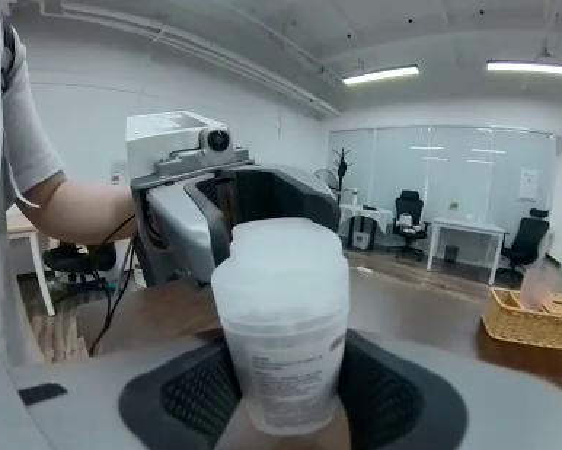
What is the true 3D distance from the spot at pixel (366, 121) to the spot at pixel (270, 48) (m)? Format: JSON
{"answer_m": 2.29}

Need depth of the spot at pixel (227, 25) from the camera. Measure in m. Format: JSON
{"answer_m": 2.52}

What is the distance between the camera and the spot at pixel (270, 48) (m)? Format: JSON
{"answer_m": 3.10}

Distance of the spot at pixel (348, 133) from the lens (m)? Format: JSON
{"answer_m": 4.30}

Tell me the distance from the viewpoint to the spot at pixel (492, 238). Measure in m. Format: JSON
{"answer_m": 2.57}

